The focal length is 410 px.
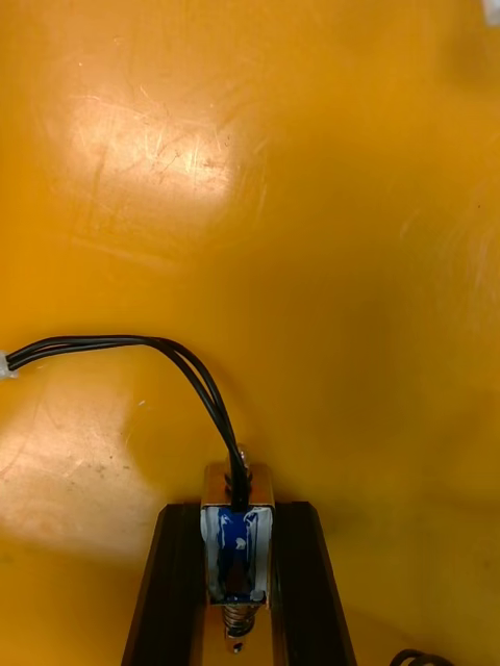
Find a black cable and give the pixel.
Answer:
(158, 342)

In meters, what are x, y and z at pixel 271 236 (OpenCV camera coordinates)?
(0.006, -0.018, 0.083)

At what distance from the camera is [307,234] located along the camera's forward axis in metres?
0.083

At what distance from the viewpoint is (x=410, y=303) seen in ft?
0.280

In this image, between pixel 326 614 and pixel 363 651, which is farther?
pixel 363 651

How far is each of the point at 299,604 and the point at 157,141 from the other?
0.295 feet

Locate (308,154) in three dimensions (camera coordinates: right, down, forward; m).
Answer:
(0.013, -0.033, 0.079)

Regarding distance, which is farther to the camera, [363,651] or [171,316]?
[363,651]

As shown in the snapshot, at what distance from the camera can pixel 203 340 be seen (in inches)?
3.52

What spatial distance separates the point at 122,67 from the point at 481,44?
0.217 ft

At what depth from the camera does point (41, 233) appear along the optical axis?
3.34 inches

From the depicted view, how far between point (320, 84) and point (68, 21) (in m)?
0.048

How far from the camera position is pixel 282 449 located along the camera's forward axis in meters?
0.095

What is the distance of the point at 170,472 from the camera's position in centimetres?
9.8

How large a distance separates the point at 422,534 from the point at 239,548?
46mm

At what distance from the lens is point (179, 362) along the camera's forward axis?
3.51 inches

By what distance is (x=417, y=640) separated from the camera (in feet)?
0.352
